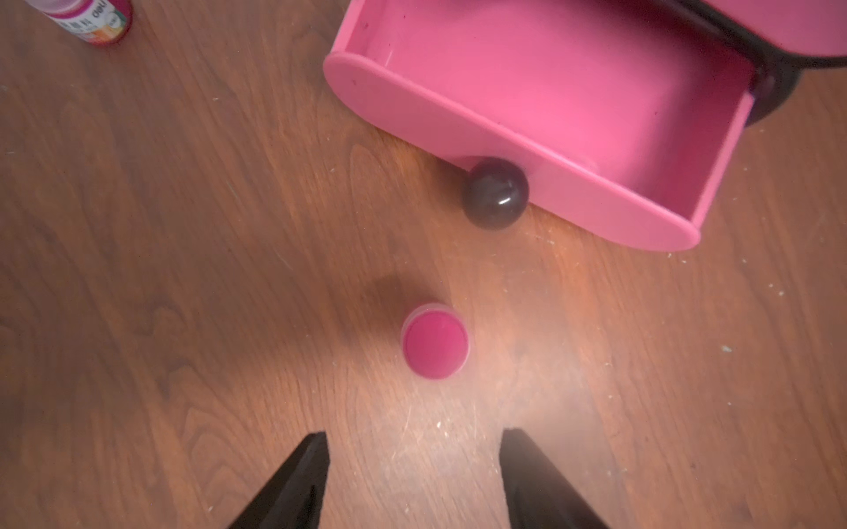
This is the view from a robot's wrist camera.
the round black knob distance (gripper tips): 0.096 metres.
